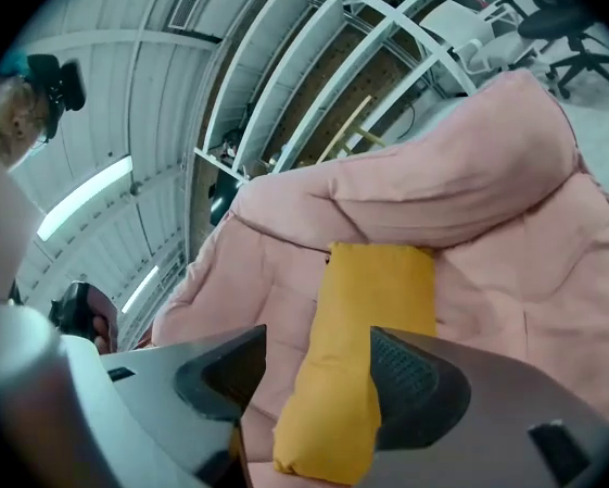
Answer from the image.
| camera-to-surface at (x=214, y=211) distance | 2.55m. |
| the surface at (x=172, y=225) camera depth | 3.63m. |
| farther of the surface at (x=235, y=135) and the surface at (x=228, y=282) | The surface at (x=235, y=135). |
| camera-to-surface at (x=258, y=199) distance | 0.43m. |
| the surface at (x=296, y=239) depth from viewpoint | 0.40m. |
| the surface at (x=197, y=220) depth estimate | 3.63m. |
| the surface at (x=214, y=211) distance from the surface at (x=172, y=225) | 2.19m. |
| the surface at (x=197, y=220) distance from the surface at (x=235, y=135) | 2.85m. |
